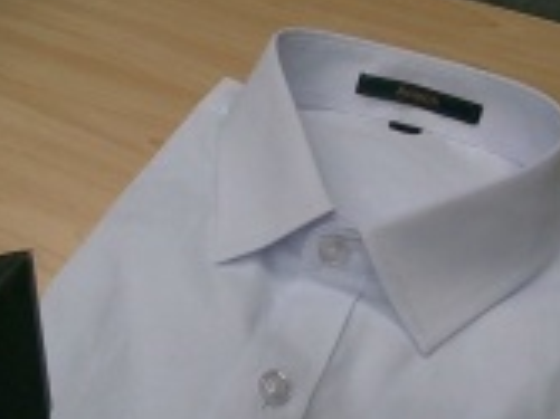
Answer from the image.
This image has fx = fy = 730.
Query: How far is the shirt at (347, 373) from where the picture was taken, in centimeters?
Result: That's 24.9 centimeters.
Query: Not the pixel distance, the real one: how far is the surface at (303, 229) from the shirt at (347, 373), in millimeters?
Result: They're about 56 millimeters apart.
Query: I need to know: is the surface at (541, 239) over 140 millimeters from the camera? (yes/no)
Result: Yes.
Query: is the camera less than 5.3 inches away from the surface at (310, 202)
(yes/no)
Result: No.
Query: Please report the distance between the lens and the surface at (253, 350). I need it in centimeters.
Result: The depth is 25.2 centimeters.
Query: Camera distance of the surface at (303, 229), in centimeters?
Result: Roughly 27.2 centimeters.
